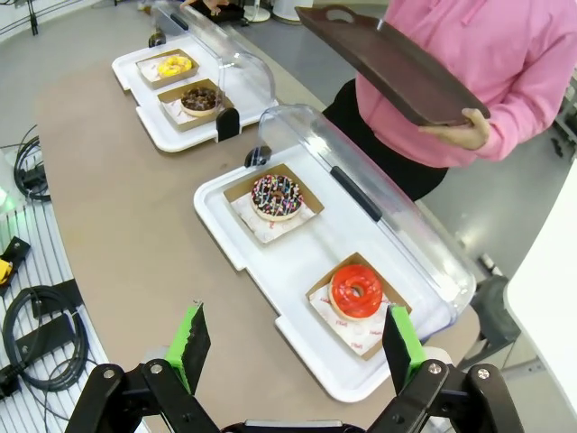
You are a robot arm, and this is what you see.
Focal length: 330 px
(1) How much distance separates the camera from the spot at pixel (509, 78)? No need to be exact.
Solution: Depth: 50 centimeters.
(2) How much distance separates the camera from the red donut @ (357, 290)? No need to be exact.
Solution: Depth: 53 centimeters.
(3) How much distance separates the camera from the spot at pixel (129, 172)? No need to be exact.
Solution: Depth: 61 centimeters.
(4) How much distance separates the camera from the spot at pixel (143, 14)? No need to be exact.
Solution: Depth: 264 centimeters.
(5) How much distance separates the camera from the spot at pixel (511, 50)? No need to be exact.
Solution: Depth: 45 centimeters.
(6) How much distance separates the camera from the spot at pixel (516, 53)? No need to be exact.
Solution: Depth: 45 centimeters.
